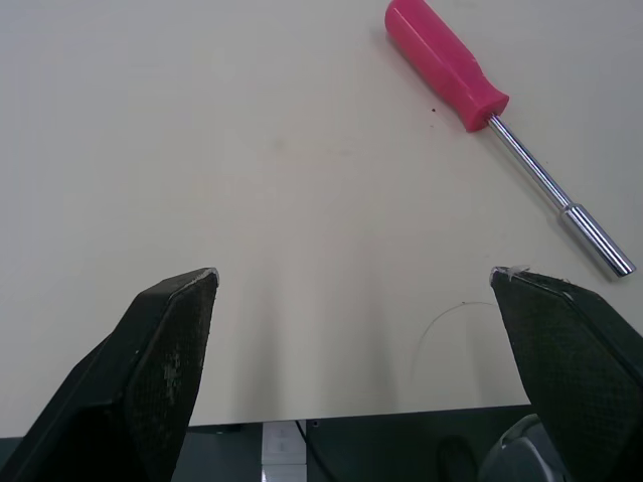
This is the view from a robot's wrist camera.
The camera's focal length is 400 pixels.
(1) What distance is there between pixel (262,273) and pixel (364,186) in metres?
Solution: approx 0.058 m
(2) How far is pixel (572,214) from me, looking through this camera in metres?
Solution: Around 0.161 m.
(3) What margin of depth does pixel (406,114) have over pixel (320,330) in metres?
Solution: About 0.045 m further away.
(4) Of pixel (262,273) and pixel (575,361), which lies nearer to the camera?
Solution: That's pixel (575,361).
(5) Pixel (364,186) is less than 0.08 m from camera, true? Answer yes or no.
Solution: no
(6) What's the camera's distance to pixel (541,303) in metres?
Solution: The camera is 0.079 m from pixel (541,303).
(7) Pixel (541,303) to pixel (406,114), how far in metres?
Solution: About 0.133 m apart.
